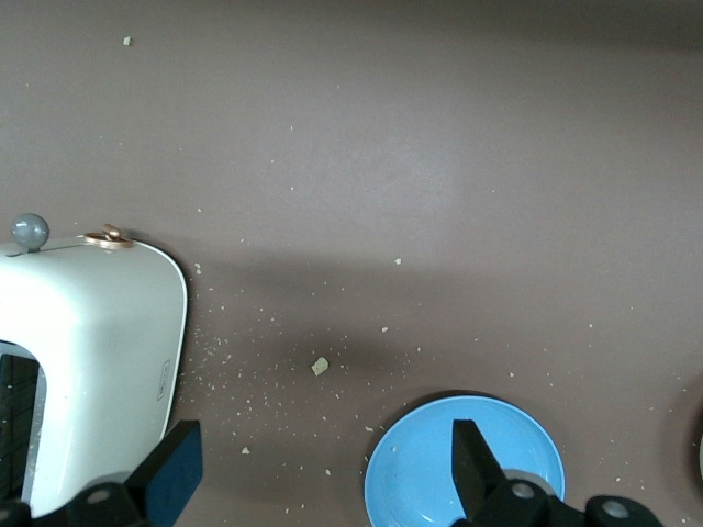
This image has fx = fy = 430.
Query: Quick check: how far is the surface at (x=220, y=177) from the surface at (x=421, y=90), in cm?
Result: 20.8 cm.
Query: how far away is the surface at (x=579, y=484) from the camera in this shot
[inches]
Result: 17.4 in.
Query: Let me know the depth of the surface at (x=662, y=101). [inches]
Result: 15.6 in.
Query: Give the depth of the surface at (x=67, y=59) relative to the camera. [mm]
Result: 399 mm.
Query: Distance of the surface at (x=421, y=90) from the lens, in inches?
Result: 15.7 in.
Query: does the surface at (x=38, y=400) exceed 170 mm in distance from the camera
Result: Yes.
